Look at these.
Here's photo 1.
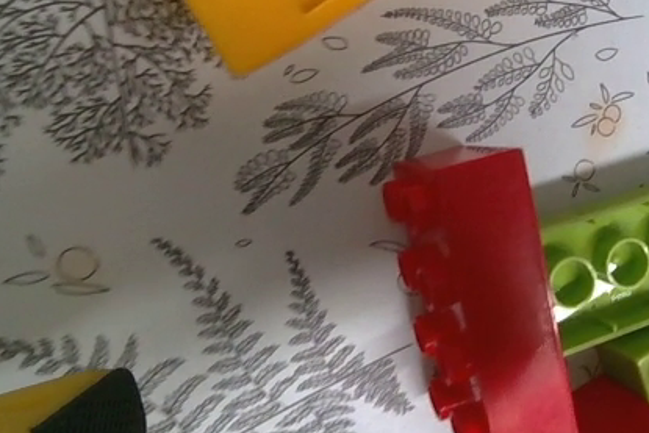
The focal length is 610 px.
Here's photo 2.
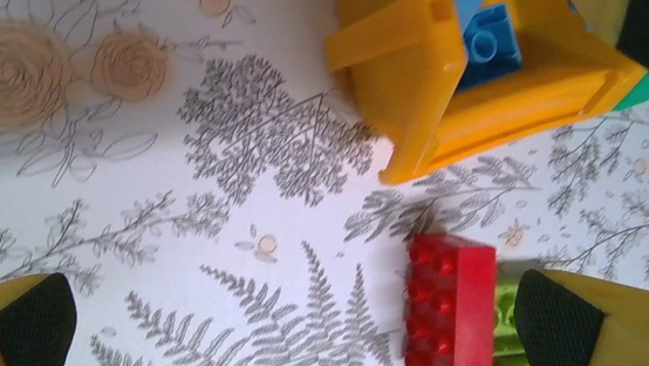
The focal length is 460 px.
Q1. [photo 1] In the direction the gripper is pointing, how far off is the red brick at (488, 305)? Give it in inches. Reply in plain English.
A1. Something like 1.0 inches.

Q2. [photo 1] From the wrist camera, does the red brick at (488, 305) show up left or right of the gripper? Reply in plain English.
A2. From what I can see, right.

